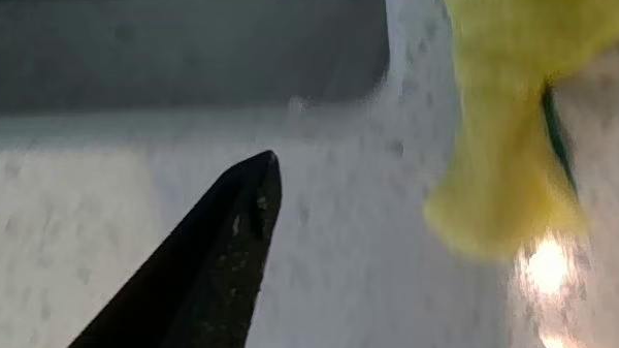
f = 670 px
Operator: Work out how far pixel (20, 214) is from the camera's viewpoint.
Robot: approx. 20.0 centimetres
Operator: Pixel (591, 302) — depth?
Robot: approx. 17.0 centimetres
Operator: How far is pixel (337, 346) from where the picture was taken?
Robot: approx. 19.1 centimetres
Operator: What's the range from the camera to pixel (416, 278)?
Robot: approx. 17.8 centimetres
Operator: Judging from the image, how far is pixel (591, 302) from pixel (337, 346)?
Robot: approx. 7.3 centimetres
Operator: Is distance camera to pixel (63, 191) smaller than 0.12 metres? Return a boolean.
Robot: false
